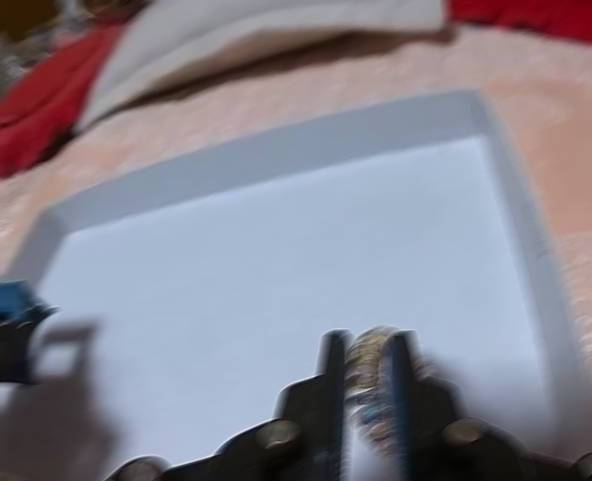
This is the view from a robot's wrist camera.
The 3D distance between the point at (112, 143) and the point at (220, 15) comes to 6 in.
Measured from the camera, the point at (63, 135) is 19 in away.
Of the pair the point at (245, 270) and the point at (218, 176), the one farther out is the point at (218, 176).
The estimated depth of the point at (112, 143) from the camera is 15 in.
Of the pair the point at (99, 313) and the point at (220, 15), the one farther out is the point at (220, 15).
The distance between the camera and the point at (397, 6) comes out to 11 in.
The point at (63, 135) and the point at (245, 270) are 16 in apart.
